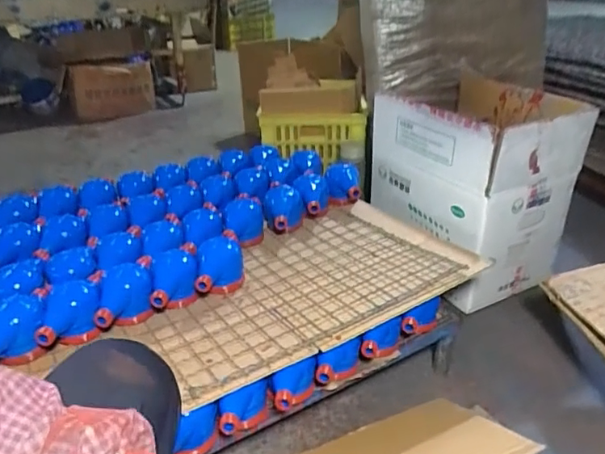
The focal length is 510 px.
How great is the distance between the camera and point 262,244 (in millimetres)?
1061

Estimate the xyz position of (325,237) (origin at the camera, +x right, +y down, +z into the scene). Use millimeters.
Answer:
(49, 21, 1080)

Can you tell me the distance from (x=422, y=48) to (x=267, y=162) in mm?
582

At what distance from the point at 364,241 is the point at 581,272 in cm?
41.2

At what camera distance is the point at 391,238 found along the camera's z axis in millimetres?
1041

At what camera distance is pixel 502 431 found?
2.724 ft

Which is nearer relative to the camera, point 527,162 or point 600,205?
point 527,162

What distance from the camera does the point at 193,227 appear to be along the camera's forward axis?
102.1 cm

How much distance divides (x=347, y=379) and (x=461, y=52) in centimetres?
104.9

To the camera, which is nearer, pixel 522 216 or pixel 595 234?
pixel 522 216

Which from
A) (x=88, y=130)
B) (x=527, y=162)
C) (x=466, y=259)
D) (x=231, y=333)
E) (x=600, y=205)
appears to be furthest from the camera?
(x=88, y=130)

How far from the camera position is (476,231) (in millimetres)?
1118

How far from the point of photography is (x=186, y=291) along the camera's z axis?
34.26 inches

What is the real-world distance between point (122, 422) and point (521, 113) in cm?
123.1

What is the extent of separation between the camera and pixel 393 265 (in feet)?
3.121

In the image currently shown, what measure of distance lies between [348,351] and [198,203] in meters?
0.483

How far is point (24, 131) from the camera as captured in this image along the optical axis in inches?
89.57

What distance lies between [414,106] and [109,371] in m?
0.941

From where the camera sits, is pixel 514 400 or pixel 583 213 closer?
pixel 514 400

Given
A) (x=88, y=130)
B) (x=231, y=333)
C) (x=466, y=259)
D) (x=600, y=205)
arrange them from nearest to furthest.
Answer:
(x=231, y=333), (x=466, y=259), (x=600, y=205), (x=88, y=130)

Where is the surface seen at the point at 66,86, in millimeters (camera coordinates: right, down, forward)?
(-1167, -693, 2513)

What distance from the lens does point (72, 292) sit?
79.9 cm

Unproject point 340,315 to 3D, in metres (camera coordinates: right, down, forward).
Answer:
(0.061, 0.142, 0.822)
